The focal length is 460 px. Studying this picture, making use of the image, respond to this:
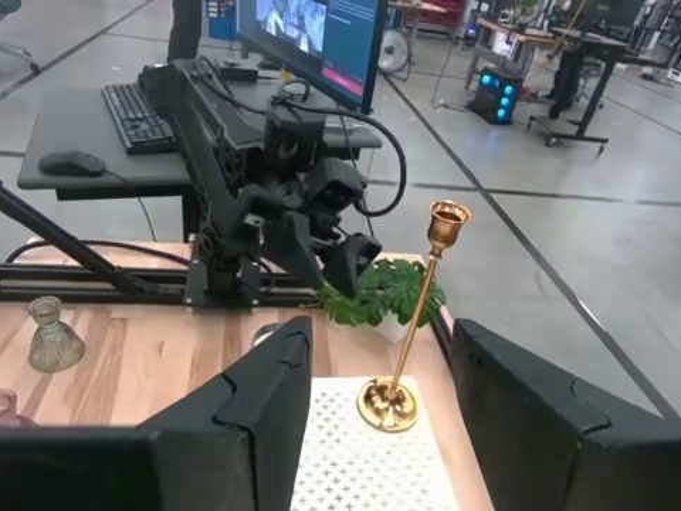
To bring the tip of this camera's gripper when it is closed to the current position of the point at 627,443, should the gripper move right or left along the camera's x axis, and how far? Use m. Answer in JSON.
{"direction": "right", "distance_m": 0.022}

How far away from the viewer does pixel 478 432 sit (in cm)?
8.8

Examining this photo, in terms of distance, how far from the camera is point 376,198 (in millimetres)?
3108

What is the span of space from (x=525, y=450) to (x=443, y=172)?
372.5 cm

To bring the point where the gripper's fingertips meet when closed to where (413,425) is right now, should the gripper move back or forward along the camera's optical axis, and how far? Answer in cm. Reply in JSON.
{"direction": "forward", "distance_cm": 36.6}

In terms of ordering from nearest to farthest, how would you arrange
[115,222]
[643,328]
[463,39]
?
[115,222] → [643,328] → [463,39]

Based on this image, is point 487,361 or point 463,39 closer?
point 487,361

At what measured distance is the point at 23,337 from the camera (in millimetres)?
663

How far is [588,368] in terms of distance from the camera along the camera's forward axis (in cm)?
205.8

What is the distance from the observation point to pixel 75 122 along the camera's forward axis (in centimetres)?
112.5

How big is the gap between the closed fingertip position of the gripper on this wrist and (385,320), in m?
0.656

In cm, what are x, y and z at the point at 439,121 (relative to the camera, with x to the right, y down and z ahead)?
(100.6, -137.0, 469.9)

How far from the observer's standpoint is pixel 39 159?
0.951 m

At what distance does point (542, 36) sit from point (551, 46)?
13.7 cm

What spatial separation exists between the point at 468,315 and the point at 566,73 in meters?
3.719

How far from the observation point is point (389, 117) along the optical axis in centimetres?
460.9

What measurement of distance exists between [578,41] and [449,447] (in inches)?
190.48

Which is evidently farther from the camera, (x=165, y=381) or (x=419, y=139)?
(x=419, y=139)

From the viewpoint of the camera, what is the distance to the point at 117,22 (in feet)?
17.018

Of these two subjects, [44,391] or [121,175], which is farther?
[121,175]

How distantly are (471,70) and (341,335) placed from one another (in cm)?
561.9

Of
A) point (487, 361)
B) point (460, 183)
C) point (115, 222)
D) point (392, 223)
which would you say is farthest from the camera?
point (460, 183)

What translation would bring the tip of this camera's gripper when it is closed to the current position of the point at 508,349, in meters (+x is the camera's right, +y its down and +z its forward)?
(0.021, -0.001, -0.023)

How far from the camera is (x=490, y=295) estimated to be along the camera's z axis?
2.399 m

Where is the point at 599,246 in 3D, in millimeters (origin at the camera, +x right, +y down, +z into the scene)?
(1715, -61, 3033)

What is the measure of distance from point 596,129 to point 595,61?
0.751 m

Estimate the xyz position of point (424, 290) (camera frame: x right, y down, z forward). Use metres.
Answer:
(0.075, 0.031, 0.408)
